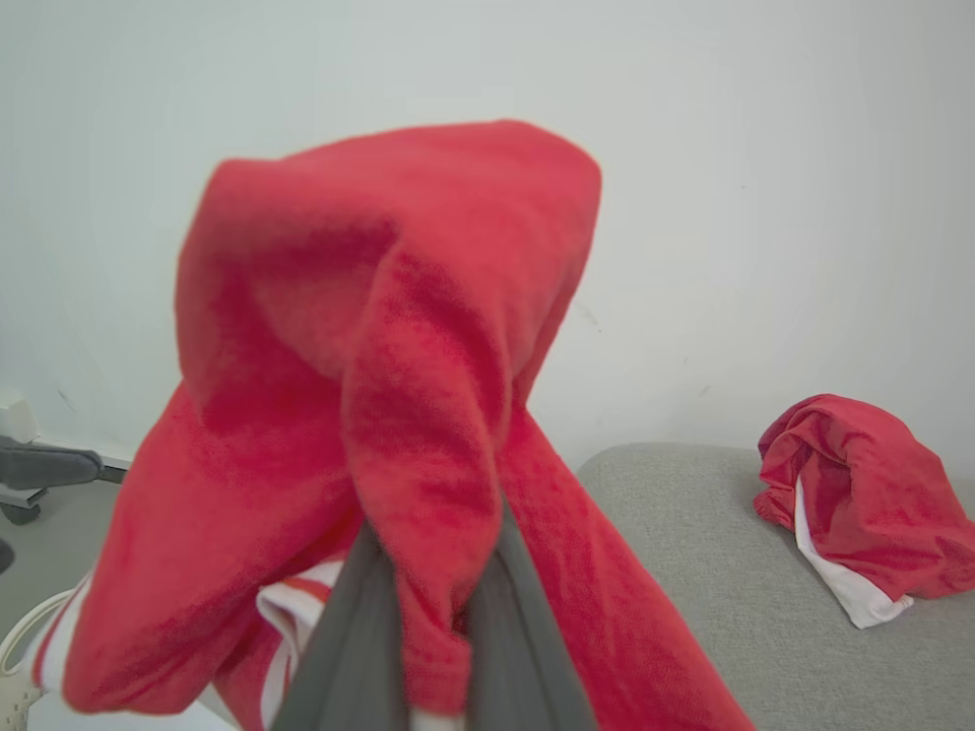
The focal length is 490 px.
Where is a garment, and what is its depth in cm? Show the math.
Position in the image: (893, 544)
Edges: (812, 564), (936, 455)
Size in the image = sqrt((936 - 812)^2 + (564 - 455)^2) = 165 px
Actual size ≈ 10.6 cm
Distance = focal length * actual size / size in the image = 490 * 10.6 / 165 = 31.5 cm
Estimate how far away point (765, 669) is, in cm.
28.0
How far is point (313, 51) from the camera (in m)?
0.555
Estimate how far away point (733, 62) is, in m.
0.471
